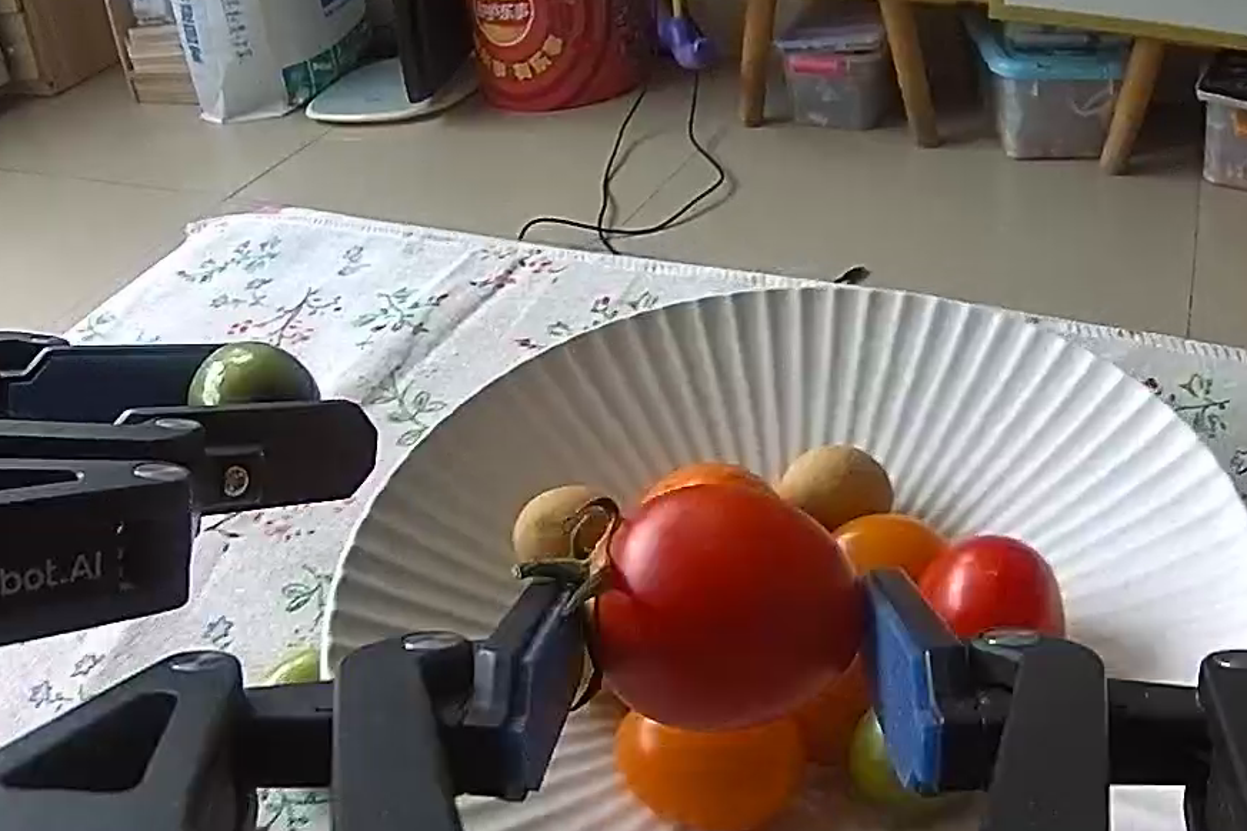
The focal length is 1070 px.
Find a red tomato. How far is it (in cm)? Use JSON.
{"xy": [730, 616], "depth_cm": 12.3}
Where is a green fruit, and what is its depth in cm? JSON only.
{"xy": [239, 371], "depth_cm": 18.3}
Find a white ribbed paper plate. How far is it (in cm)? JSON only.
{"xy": [1009, 430], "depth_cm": 27.3}
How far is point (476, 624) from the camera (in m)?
0.24
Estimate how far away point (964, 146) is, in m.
1.20
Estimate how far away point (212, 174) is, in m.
1.39
